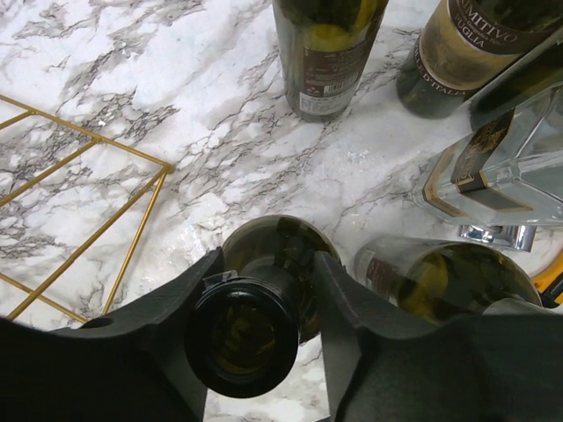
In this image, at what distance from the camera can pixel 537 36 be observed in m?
0.21

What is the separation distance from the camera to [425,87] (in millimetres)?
312

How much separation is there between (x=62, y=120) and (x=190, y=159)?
0.489 feet

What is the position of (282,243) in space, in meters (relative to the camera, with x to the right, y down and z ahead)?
(-0.001, 0.014, 0.167)

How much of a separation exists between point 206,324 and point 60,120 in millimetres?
394

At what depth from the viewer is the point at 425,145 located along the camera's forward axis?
14.74 inches

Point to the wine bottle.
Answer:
(264, 264)

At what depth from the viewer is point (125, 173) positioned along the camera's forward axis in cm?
39.1

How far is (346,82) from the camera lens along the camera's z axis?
275 millimetres

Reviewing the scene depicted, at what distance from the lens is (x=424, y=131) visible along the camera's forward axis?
0.38 meters

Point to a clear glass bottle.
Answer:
(501, 167)

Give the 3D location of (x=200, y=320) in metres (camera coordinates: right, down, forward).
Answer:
(-0.023, 0.029, 0.096)

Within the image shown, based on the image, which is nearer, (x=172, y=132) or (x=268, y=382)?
(x=268, y=382)

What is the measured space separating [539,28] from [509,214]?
0.12 m

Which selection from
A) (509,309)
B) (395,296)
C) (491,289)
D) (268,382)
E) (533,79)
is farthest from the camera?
(533,79)

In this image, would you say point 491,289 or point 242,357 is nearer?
point 242,357

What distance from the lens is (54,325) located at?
1.273 ft

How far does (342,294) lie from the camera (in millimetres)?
95

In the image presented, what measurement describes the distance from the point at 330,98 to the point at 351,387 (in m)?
0.27
